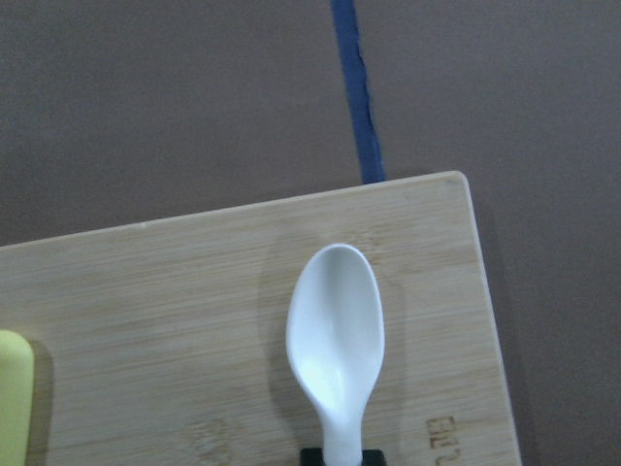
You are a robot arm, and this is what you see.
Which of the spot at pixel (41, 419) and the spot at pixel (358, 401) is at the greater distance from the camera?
the spot at pixel (41, 419)
